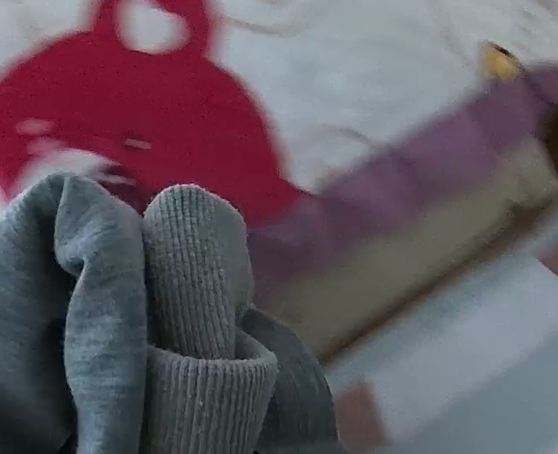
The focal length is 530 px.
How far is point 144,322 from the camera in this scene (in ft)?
0.339

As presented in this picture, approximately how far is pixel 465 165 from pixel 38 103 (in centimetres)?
26.5

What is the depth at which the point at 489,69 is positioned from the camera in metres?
0.324

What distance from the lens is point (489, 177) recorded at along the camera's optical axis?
1.150 feet

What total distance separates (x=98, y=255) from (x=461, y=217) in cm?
30.5

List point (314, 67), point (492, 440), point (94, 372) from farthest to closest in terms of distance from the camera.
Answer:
point (314, 67)
point (492, 440)
point (94, 372)

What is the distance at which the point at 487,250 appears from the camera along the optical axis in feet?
1.199

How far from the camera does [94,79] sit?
0.300 m

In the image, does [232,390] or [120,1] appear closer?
[232,390]

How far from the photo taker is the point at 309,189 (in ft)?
1.082

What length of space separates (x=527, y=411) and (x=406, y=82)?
0.642ft

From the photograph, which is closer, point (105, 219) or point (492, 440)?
point (105, 219)

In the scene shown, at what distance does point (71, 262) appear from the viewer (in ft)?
0.340

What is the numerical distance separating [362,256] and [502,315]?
0.100 metres

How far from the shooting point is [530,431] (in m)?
0.229

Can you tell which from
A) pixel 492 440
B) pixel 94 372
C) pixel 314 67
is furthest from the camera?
pixel 314 67

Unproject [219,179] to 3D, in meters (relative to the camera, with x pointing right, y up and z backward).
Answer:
(-0.034, 0.028, -0.318)

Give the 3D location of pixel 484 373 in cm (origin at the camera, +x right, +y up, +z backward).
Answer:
(11.8, -7.4, -28.2)

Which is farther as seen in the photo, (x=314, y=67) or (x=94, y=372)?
(x=314, y=67)

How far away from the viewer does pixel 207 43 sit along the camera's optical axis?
306 mm

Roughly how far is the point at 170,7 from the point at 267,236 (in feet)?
0.486

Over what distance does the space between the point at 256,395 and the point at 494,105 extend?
0.954 ft

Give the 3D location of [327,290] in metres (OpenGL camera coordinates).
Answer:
(0.033, -0.042, -0.369)
